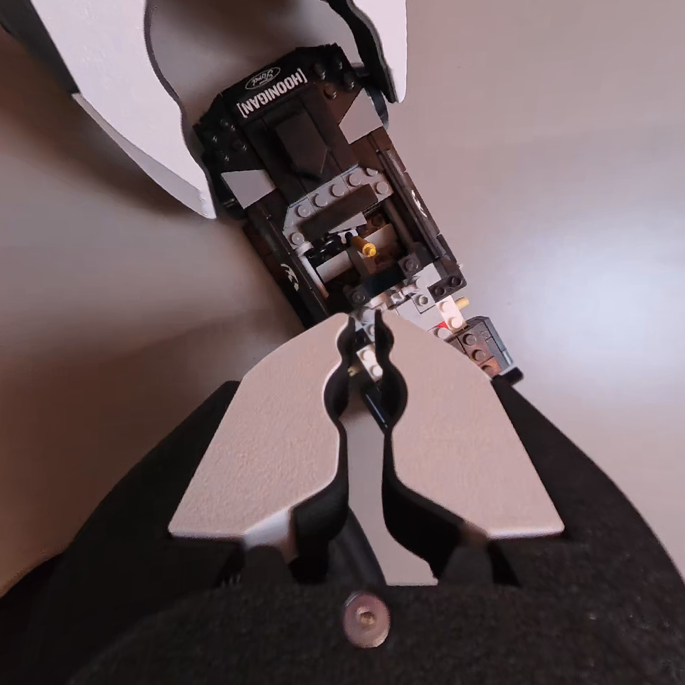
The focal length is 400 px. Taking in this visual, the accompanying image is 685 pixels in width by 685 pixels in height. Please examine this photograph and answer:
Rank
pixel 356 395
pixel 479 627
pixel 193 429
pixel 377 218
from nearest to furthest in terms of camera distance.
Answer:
pixel 479 627 → pixel 193 429 → pixel 377 218 → pixel 356 395

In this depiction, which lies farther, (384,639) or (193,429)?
(193,429)

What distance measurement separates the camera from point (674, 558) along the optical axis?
0.696ft

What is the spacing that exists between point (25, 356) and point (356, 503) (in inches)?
6.66

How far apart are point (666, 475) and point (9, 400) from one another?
33.3 cm

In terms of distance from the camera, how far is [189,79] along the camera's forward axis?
0.18 metres

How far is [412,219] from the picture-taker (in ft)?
0.53

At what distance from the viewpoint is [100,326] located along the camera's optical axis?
0.619ft

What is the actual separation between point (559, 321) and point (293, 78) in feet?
0.53

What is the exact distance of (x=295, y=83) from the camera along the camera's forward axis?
15.1 cm

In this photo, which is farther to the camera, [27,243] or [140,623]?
[27,243]

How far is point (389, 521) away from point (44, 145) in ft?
0.68

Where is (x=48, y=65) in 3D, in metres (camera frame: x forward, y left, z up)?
(0.109, 0.077, 0.073)

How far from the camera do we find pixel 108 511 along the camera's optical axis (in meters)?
0.07

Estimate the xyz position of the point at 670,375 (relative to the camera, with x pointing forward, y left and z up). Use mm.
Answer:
(199, -175, -18)

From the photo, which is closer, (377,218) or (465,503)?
(465,503)

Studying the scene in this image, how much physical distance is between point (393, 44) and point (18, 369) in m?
0.21

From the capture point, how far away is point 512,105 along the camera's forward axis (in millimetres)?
181

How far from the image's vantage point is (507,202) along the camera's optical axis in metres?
0.19

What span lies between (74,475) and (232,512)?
0.562 ft

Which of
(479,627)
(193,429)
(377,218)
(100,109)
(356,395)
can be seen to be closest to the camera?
(479,627)

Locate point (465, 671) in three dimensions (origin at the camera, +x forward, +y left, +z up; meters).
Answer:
(0.044, -0.014, -0.037)

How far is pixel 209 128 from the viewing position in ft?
0.51
